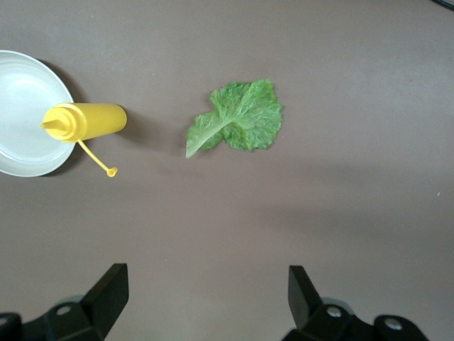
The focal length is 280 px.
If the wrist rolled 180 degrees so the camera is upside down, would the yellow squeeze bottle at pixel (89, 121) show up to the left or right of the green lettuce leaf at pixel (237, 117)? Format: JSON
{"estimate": "right"}
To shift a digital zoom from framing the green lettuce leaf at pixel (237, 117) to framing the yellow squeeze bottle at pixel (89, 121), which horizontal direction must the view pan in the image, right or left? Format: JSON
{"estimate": "left"}
